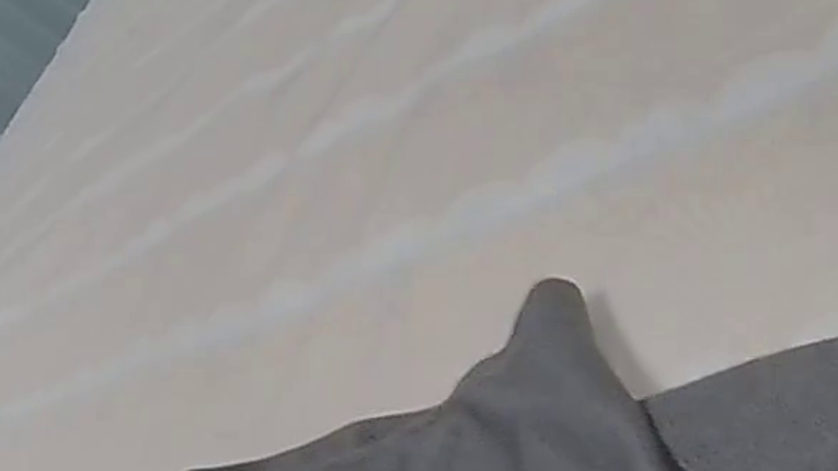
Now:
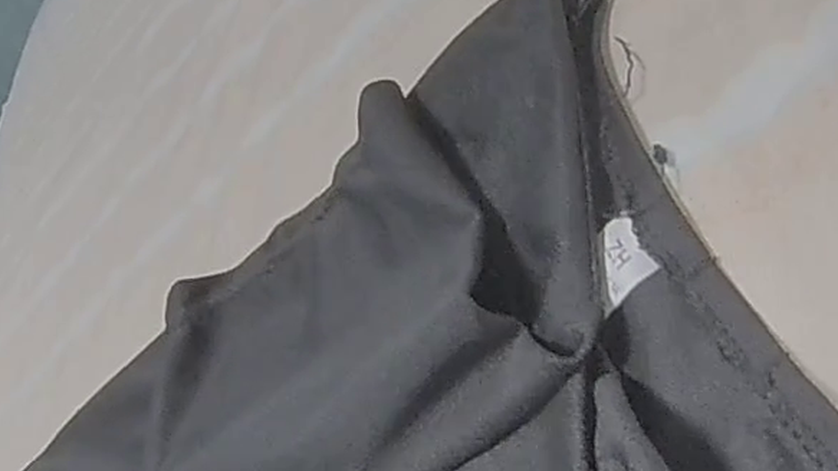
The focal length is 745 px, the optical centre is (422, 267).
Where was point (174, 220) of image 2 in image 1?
[234, 317]
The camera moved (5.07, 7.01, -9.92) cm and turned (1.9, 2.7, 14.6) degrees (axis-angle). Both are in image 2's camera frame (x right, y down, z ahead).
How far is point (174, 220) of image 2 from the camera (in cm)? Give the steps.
In image 1: (234, 317)
Lens distortion: small
With the camera's turn undone = (234, 317) rotated by (-1.9, -2.7, -14.6) degrees = (218, 394)
Shift in y = 394 - 220 = 174 px
Pixels from centre = 394 - 267 = 127 px
Depth = (focal length * move down - pixels from centre * move ahead) / shift = (745 * 7.01 - 127 * (-9.92)) / 174 = (5222.45 - (-1259.84)) / 174 = 6482.29 / 174 = 37.3 cm
